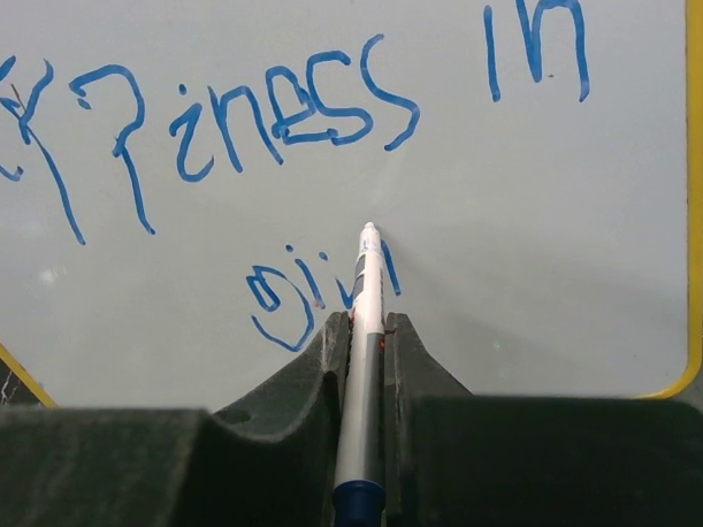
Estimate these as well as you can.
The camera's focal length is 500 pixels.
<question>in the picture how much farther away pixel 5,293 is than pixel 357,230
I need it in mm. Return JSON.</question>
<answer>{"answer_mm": 46}</answer>
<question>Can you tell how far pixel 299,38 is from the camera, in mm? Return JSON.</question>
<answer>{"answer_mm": 177}</answer>
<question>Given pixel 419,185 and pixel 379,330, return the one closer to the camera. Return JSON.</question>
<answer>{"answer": "pixel 379,330"}</answer>
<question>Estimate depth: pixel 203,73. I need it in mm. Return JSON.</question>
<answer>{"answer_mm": 190}</answer>
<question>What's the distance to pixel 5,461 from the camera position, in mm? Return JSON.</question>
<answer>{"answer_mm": 34}</answer>
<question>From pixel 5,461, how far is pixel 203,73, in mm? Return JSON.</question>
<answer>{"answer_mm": 180}</answer>
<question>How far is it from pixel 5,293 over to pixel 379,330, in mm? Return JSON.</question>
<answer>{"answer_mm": 222}</answer>
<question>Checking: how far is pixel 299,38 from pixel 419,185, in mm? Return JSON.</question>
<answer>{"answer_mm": 69}</answer>
